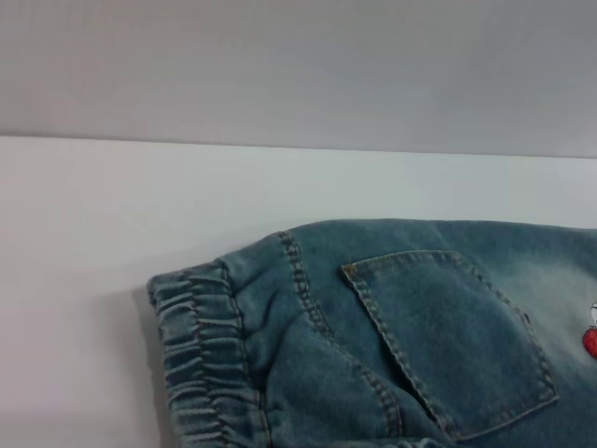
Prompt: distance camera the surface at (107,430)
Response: ~0.255 m

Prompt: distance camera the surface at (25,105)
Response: ~0.326 m

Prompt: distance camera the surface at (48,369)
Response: ~0.259 m

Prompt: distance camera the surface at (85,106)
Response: ~0.340 m

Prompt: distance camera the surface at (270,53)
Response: ~0.348 m

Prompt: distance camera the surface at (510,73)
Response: ~0.441 m

